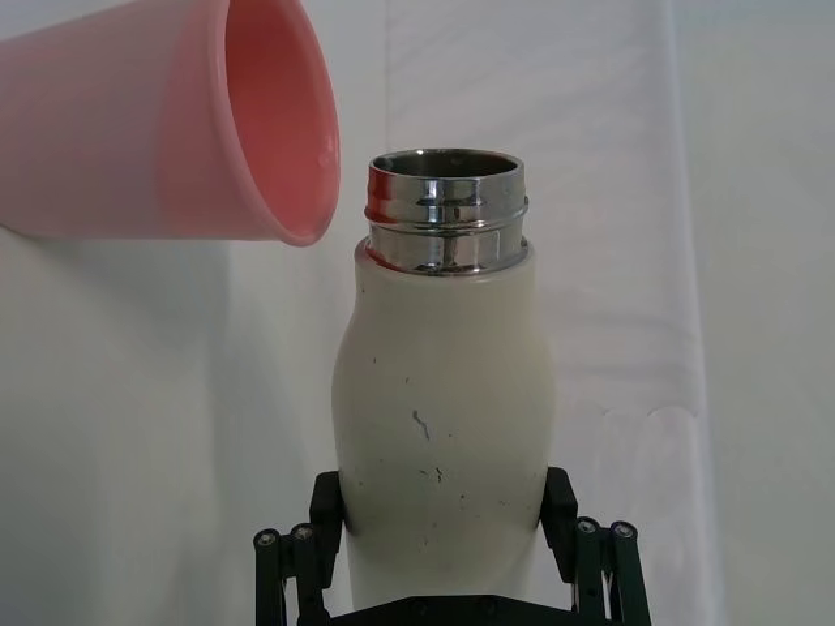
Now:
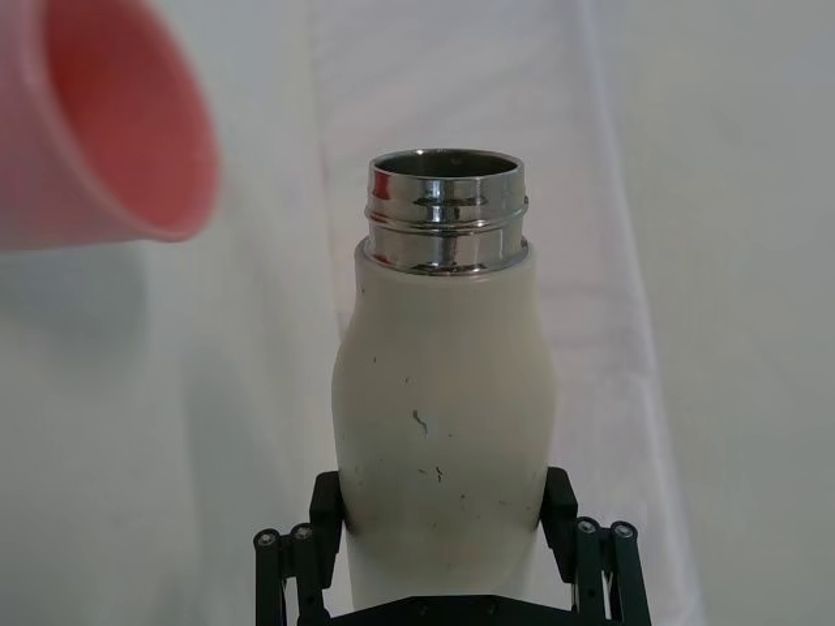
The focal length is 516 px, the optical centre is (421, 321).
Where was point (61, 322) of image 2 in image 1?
[158, 308]
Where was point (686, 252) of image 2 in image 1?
[744, 291]
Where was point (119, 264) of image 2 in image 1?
[210, 254]
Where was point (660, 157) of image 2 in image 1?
[726, 191]
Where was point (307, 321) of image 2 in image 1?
hidden
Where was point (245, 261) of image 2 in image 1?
[314, 259]
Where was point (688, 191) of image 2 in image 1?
[752, 228]
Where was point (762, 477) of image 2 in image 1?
[804, 532]
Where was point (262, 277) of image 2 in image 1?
[326, 276]
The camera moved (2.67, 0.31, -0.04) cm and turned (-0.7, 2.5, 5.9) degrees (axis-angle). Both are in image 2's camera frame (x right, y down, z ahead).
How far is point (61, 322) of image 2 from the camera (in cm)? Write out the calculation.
Same point in image 1: (158, 308)
Lens distortion: small
Corrected for the turn = (158, 308) rotated by (0.7, -2.5, -5.9) degrees = (129, 330)
Disparity in x = 129 - 61 = 68 px
Pixels from centre = 129 - 421 = -292 px
Depth = (focal length · move right - pixels from centre · move ahead) / disparity = (516 · 2.67 - (-292) · (-0.04)) / 68 = (1377.72 - 11.68) / 68 = 1366.04 / 68 = 20.1 cm
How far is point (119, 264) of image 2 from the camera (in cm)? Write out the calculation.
Same point in image 1: (210, 254)
Lens distortion: small
Corrected for the turn = (210, 254) rotated by (0.7, -2.5, -5.9) degrees = (177, 270)
Disparity in x = 177 - 119 = 58 px
Pixels from centre = 177 - 421 = -244 px
Depth = (focal length · move right - pixels from centre · move ahead) / disparity = (516 · 2.67 - (-244) · (-0.04)) / 58 = (1377.72 - 9.76) / 58 = 1367.96 / 58 = 23.6 cm
